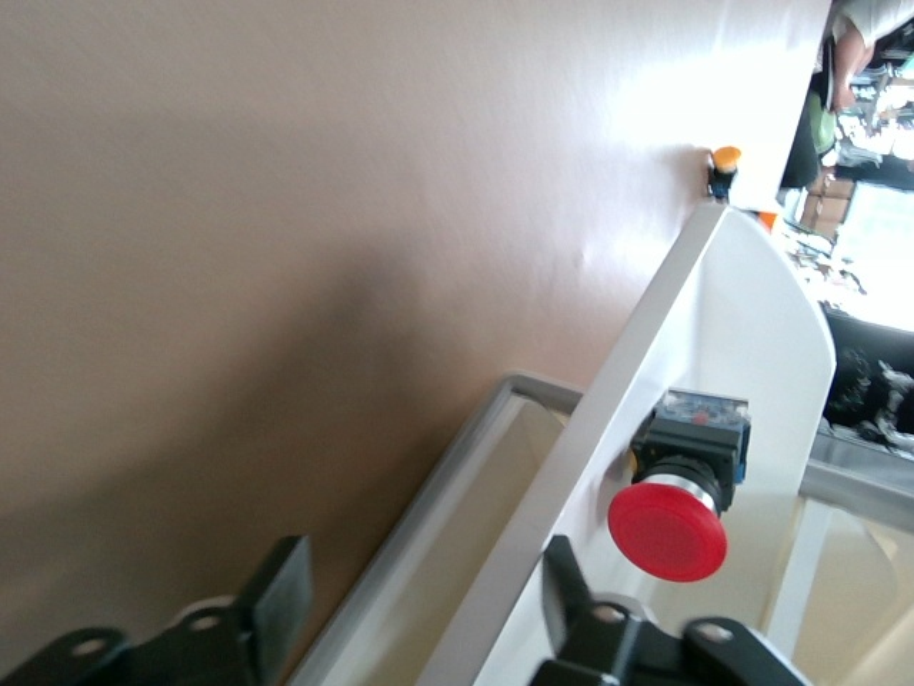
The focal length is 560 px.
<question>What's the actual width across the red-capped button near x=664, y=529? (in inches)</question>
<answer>It's about 1.5 in across.</answer>
